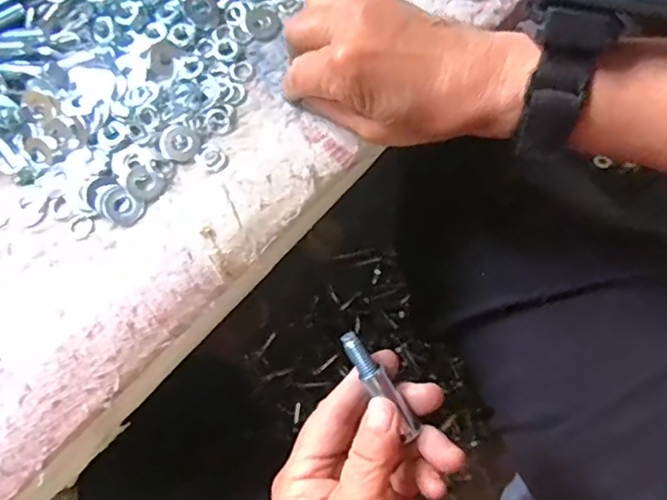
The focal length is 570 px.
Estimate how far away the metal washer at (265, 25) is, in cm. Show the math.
Edges: (245, 23), (282, 23)
Real span: about 2.3 cm
Span in pixels = 282 - 245 = 37 px
Depth = focal length * real span / span in pixels = 570 * 2.3 / 37 = 35.4 cm
